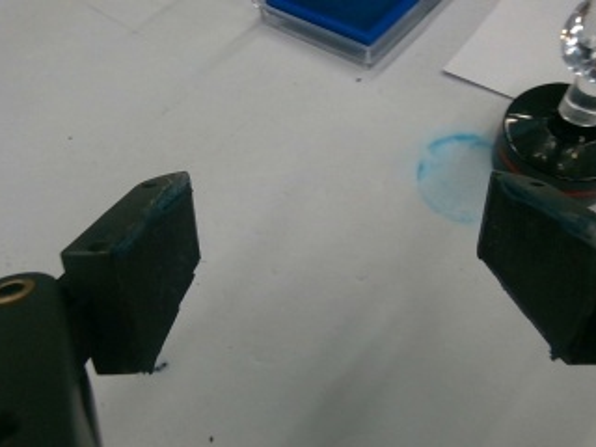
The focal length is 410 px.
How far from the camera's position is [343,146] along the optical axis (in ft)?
0.655

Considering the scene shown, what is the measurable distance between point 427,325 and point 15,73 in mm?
302

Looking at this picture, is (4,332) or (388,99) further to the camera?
(388,99)

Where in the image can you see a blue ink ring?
[453,164]

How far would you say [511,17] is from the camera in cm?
22.7

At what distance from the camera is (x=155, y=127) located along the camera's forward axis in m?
0.229

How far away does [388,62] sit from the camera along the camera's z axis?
225mm

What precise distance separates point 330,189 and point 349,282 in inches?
1.85

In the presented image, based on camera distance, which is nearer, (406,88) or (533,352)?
(533,352)

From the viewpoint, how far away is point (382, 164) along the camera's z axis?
0.624 feet

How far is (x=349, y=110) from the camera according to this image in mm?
211

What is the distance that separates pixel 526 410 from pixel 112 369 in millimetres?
128

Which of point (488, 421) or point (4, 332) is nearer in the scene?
point (4, 332)

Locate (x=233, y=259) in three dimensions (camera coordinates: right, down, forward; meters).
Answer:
(-0.028, 0.016, 0.178)

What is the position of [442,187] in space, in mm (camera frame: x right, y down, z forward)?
(65, -16, 179)

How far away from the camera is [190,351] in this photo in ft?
0.527

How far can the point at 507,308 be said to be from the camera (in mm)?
148

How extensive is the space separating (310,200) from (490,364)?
0.099 metres

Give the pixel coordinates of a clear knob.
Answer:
[587, 116]
